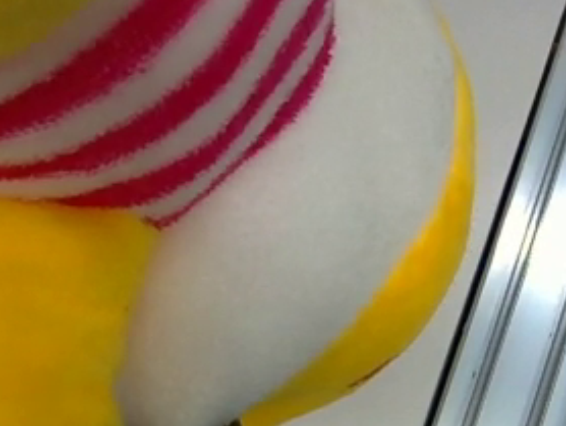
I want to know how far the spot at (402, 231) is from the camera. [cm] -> Estimated at 12.4 centimetres.
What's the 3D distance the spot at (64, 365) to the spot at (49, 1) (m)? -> approx 0.040 metres
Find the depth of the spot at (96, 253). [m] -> Depth: 0.093 metres.
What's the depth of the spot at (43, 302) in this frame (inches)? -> Maybe 3.4 inches.
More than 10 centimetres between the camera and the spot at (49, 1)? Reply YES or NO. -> NO.
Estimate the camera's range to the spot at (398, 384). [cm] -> It's roughly 42.9 centimetres from the lens.
